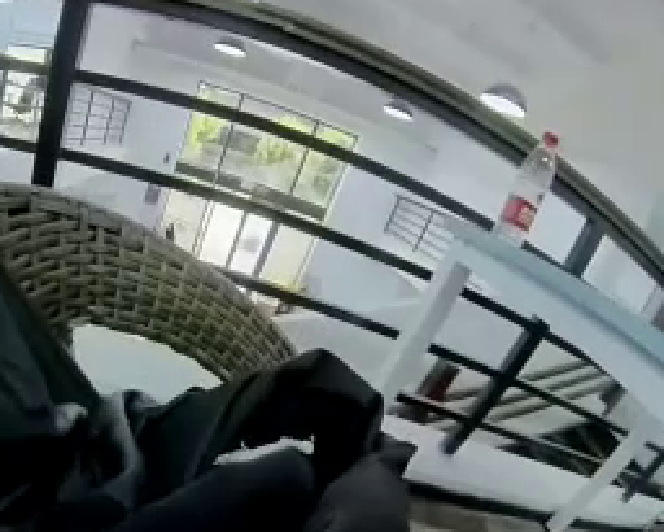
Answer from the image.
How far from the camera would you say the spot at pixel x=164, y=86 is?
777 mm
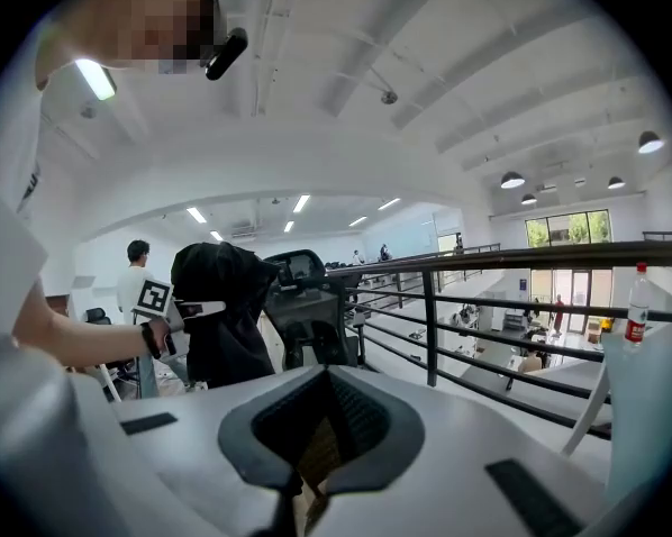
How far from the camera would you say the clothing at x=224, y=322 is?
333 mm
